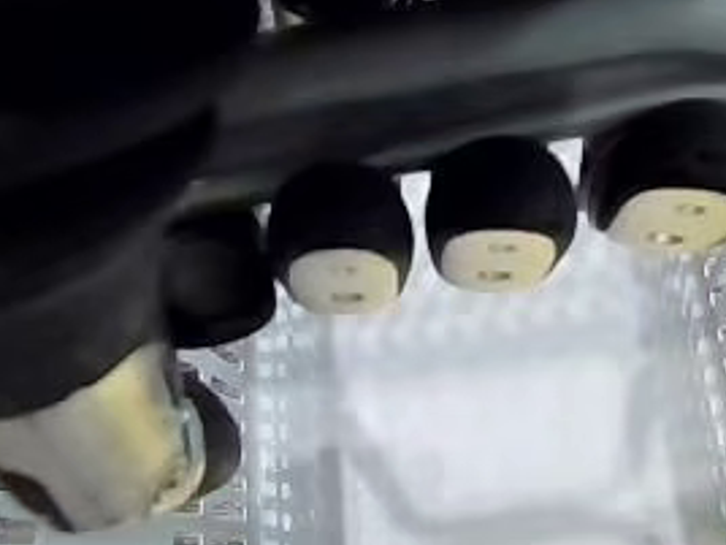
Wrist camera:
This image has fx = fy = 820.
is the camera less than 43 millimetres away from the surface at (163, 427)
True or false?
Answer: false
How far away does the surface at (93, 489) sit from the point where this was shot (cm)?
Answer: 9.3 centimetres
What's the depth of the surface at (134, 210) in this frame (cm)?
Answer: 6.6 centimetres
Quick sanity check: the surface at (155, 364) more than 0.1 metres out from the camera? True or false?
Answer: false
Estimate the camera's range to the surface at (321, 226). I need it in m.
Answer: 0.088 metres
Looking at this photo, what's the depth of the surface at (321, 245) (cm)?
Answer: 8.8 centimetres
